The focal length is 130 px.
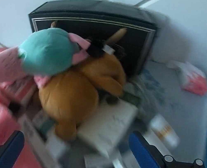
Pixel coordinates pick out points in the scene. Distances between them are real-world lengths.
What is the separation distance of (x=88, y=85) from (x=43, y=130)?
0.109 metres

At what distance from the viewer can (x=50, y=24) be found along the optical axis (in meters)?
0.228

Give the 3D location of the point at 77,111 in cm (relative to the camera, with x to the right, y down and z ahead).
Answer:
(-3.9, 4.2, 18.8)

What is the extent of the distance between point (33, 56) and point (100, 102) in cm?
14.0

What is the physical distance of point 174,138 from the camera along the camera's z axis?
178 mm

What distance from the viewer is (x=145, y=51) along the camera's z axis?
27.4 cm

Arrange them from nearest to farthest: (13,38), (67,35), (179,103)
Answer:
(67,35) → (179,103) → (13,38)

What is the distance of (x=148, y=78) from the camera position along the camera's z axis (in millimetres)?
304

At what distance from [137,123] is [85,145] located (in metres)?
0.100

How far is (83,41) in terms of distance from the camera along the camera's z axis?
188mm

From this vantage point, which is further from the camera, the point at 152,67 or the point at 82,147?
the point at 152,67

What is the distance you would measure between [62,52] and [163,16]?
13.45 inches

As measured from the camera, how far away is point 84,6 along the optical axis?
0.236 metres

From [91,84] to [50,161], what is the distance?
0.469 ft

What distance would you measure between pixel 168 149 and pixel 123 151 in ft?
0.276

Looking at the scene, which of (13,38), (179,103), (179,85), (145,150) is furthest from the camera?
(13,38)

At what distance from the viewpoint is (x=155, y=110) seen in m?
0.248

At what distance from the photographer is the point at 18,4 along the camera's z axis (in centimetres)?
30.3

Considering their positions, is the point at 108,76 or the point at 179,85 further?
the point at 179,85

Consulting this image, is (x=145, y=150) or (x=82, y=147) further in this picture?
(x=82, y=147)

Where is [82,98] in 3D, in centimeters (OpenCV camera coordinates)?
(-3.1, 2.2, 19.3)

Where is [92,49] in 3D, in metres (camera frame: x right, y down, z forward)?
(-0.015, -0.054, 0.194)

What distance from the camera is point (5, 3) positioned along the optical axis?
0.285m
